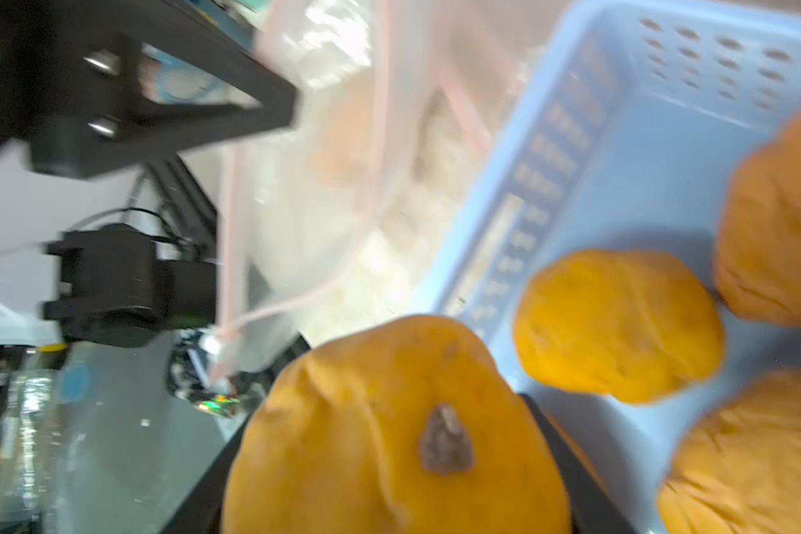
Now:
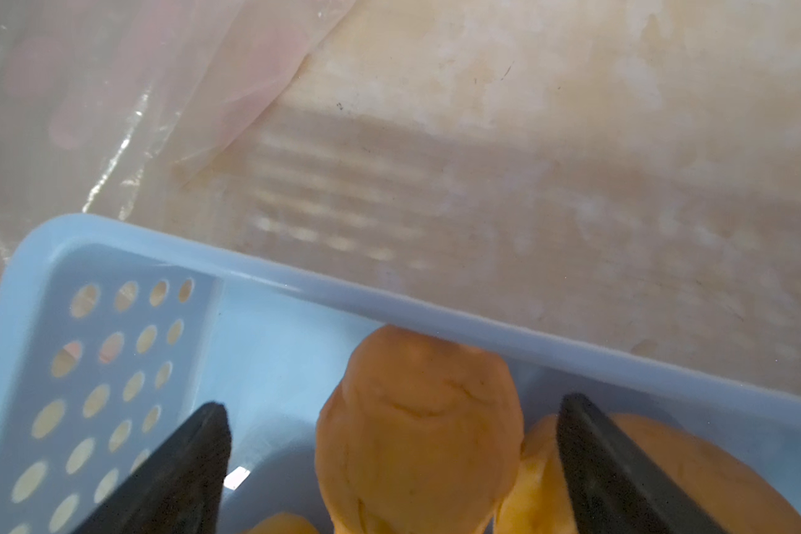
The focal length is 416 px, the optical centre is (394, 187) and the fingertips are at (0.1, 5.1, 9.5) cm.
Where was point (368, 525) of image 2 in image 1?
[784, 221]
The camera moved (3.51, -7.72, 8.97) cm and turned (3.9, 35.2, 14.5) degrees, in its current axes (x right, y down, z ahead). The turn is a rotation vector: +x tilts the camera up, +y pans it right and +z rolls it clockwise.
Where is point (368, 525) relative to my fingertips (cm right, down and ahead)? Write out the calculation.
In image 1: (784, 221)
Lens distortion: small
Without the rotation = (784, 221) rotated by (-3.9, -35.2, -14.5) degrees = (454, 192)
Disparity in y = 192 − 525 = -333 px
Pixels from centre = 192 − 187 = 5 px
Depth = (focal length × move down − pixels from centre × move ahead) ÷ disparity = (416 × (-7.72) − 5 × 8.97) ÷ (-333) = (-3211.52 − 44.85) ÷ (-333) = -3256.37 ÷ (-333) = 9.8 cm
Right of the camera ≈ -0.6 cm
Down from the camera ≈ 7.4 cm
From the fingertips = (right, down, depth) − fingertips = (-0.6, 7.4, 9.8) − (0.1, 5.1, 9.5) = (-0.7, 2.3, 0.3) cm
Would the fingertips close on that exact spot? no
